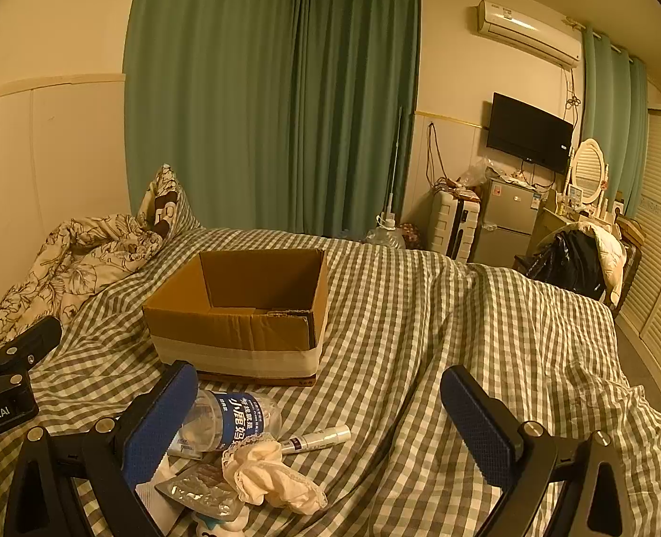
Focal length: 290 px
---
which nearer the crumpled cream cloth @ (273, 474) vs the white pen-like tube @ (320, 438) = The crumpled cream cloth.
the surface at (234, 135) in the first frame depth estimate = 1346 millimetres.
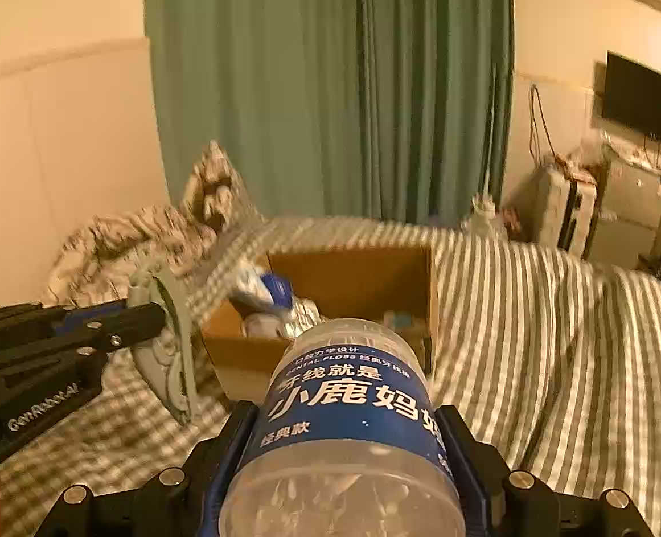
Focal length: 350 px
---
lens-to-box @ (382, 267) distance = 445 millimetres.
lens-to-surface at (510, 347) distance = 401 millimetres.
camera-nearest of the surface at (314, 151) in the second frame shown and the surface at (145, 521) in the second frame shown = The surface at (145, 521) in the second frame shown.
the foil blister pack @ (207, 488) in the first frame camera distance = 179 millimetres.
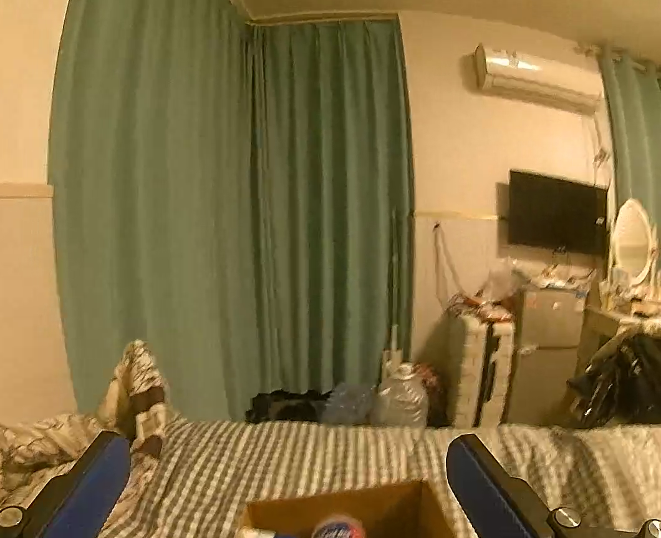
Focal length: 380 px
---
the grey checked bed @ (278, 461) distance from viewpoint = 573 millimetres.
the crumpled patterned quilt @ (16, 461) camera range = 375 millimetres.
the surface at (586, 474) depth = 424 millimetres.
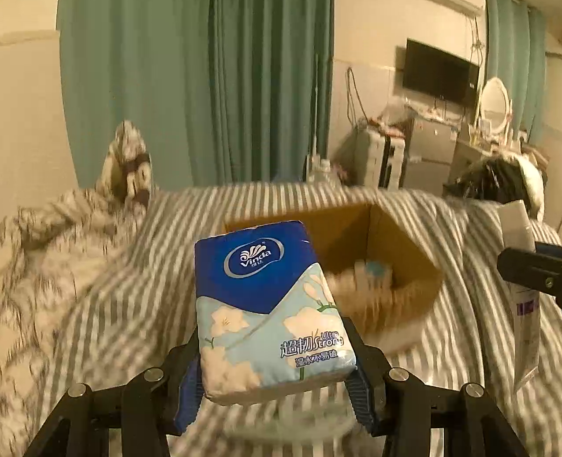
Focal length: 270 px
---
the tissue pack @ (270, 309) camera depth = 93 millimetres.
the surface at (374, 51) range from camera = 1734 millimetres.
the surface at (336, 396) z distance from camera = 241 millimetres.
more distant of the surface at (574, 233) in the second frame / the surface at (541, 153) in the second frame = The surface at (541, 153) in the second frame.
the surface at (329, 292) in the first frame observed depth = 547 millimetres.
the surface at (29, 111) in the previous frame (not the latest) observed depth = 545 millimetres.
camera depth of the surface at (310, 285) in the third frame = 2318 millimetres.
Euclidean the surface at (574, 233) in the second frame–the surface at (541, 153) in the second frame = 588 millimetres.
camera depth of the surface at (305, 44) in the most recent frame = 1780 millimetres.
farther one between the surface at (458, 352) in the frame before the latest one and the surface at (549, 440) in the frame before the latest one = The surface at (458, 352) in the frame before the latest one.
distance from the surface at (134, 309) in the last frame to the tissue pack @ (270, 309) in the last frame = 294 millimetres.
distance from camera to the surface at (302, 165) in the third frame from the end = 1542 millimetres.
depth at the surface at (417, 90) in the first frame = 1824 millimetres.
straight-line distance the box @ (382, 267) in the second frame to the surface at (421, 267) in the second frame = 50 millimetres.
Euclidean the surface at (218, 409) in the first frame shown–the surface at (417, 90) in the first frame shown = 2297 millimetres.
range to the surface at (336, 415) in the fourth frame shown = 210 millimetres.
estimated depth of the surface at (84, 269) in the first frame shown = 440 millimetres.
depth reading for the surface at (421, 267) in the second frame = 434 millimetres.
